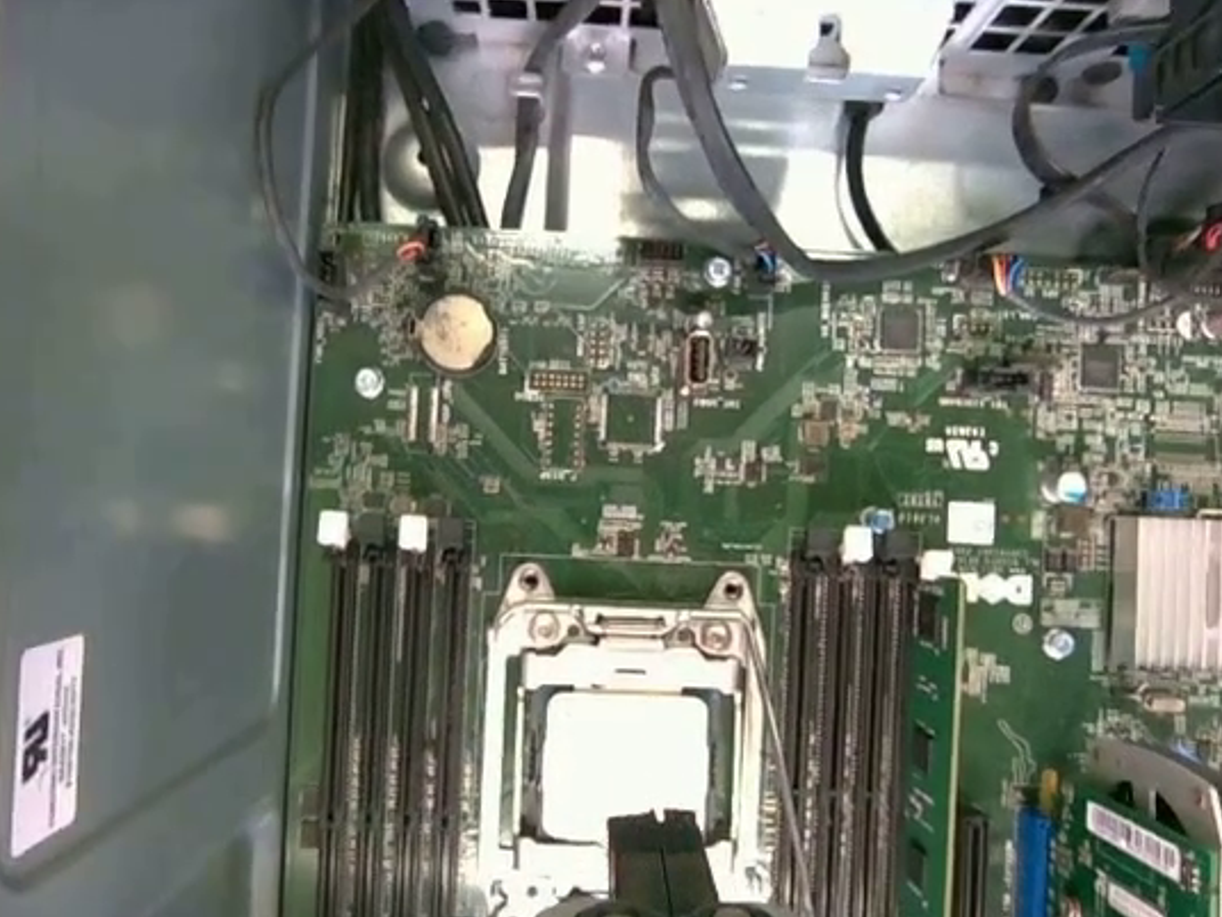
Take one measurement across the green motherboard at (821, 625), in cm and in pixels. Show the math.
Actual size ≈ 17.1 cm
Edge pixels: (806, 911), (839, 289)
Size in the image = √((839 - 806)² + (911 - 289)²) = 623 px
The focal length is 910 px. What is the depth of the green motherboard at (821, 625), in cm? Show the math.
Depth = focal length · actual size / size in the image = 910 · 17.1 / 623 = 25.0 cm
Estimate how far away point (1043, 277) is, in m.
0.255
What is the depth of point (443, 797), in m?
0.243
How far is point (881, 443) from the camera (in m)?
0.252
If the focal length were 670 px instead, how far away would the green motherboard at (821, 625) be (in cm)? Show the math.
Depth = focal length · actual size / size in the image = 670 · 17.1 / 623 = 18.4 cm
